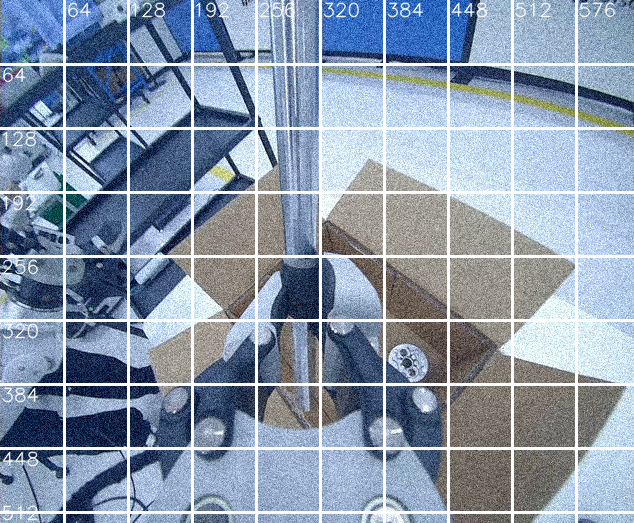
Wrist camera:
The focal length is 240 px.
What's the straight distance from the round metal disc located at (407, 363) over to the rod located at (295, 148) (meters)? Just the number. 0.388
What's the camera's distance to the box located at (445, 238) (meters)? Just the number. 0.315
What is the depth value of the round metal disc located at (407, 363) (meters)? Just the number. 0.374
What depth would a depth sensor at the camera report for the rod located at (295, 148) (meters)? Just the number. 0.083
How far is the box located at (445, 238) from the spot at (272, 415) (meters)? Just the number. 0.315
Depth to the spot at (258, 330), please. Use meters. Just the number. 0.086
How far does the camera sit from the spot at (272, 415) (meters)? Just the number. 0.288
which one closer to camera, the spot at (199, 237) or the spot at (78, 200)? spot at (199, 237)
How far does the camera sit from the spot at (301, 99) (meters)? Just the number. 0.074
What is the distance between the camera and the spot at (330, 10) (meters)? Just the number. 2.004
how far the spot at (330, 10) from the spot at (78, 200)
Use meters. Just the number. 2.606
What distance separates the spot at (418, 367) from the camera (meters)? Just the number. 0.366
